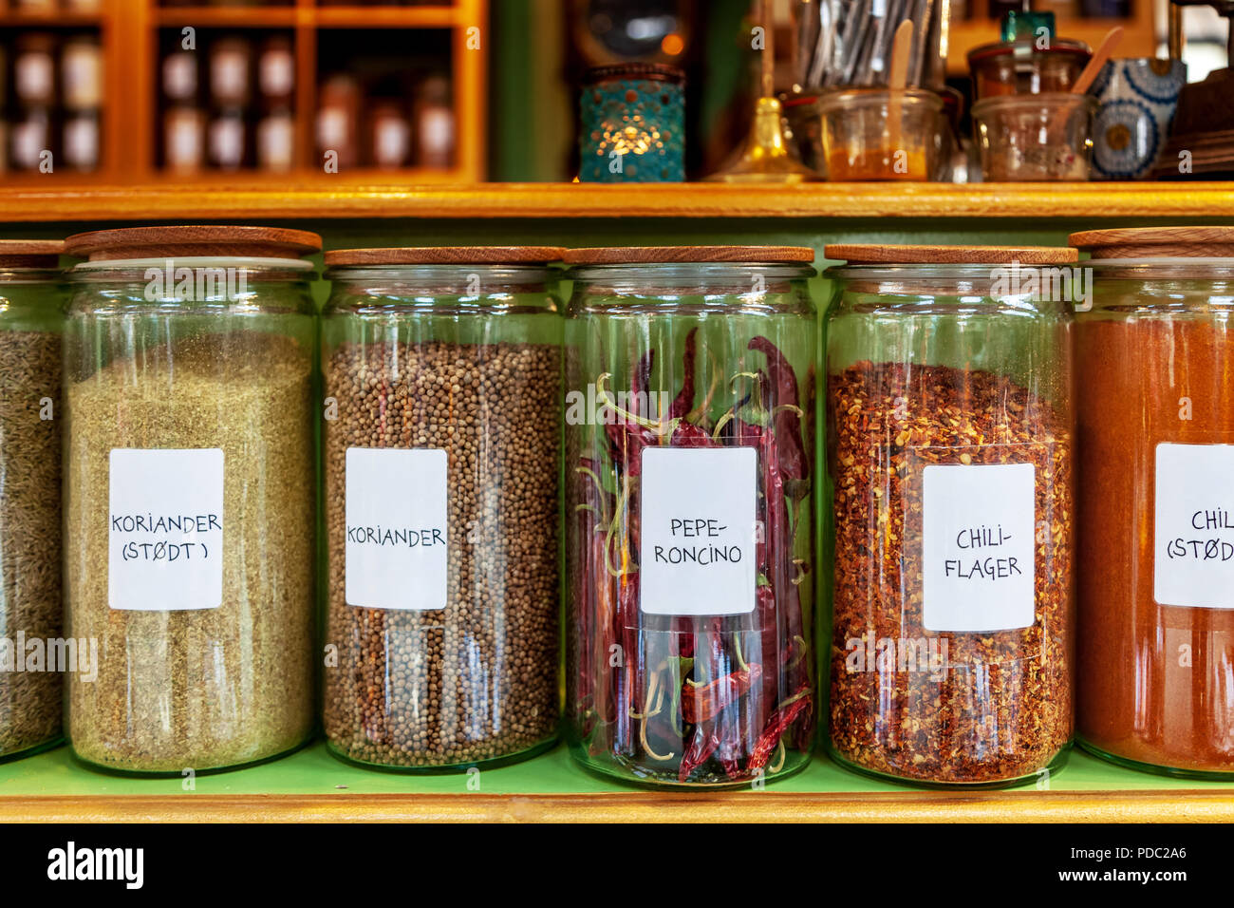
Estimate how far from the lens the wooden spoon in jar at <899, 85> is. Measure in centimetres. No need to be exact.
Somewhere near 84 centimetres.
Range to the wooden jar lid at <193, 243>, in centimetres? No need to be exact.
75 centimetres, roughly.
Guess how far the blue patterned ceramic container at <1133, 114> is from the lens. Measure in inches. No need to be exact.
About 34 inches from the camera.
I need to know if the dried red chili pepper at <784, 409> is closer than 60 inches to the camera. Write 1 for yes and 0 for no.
1
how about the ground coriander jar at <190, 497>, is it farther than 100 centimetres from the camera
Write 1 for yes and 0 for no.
0
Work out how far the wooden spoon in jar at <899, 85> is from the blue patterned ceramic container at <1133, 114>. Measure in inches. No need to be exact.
About 5 inches, straight-line.
